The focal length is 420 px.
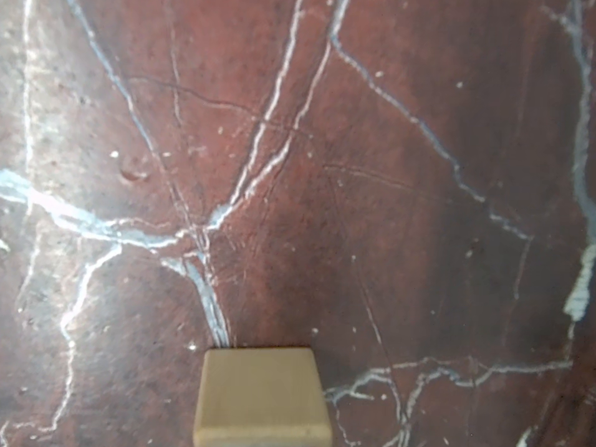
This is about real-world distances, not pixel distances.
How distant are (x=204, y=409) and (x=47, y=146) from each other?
6.6cm

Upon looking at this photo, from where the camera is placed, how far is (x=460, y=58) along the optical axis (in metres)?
0.10

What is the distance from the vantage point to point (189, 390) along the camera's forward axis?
11.6cm

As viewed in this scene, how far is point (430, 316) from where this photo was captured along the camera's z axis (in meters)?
0.12

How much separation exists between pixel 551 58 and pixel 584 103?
0.045 feet

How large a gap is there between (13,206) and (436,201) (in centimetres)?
10.3

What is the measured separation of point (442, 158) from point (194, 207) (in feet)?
0.20

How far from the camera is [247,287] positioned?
0.357 ft

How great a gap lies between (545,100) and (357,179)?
0.151 feet

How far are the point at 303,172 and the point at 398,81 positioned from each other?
2.9 cm

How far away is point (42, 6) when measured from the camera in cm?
8.5

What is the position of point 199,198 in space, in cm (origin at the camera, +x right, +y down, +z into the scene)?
(-2.4, -0.6, 10.1)

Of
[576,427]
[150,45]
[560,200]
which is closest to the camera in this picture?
[150,45]

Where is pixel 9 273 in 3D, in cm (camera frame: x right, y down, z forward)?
(-7.4, 1.2, 10.0)

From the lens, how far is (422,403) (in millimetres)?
126

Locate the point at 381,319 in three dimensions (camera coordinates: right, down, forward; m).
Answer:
(0.022, 0.024, 0.116)

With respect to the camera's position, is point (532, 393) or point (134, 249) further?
point (532, 393)

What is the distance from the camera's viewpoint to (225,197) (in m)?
0.10

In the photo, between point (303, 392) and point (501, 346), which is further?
point (501, 346)

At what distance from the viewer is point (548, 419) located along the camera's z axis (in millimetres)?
133

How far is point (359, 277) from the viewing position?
0.11 meters

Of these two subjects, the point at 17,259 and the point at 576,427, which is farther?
the point at 576,427

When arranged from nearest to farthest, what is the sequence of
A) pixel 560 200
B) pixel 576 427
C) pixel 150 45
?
1. pixel 150 45
2. pixel 560 200
3. pixel 576 427
